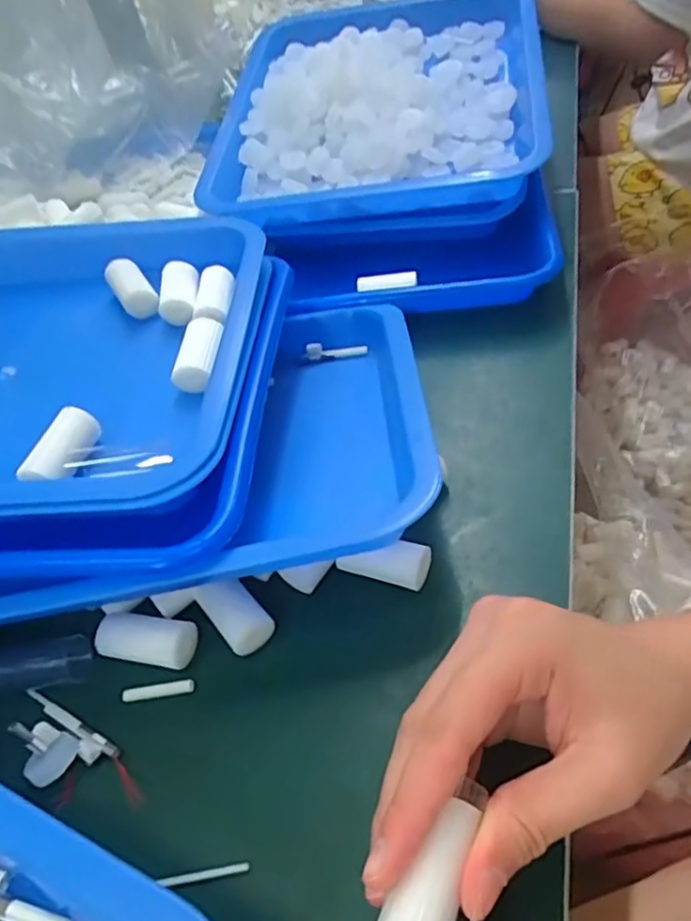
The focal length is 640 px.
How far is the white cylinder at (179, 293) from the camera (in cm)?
37.2
